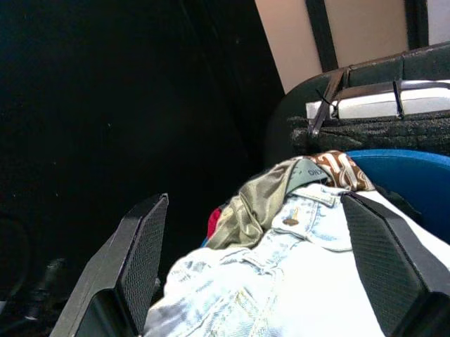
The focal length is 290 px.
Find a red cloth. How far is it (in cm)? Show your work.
Pixel: (214, 215)
Edge pixels: (207, 237), (217, 208)
Size in the image = sqrt((217 - 207)^2 + (237 - 208)^2) = 31 px
True size ≈ 4.5 cm
Distance from the camera = focal length * true size / size in the image = 290 * 4.5 / 31 = 42.1 cm
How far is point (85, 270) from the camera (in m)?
0.073
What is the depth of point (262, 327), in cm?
20.9
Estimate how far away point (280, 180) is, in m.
0.335
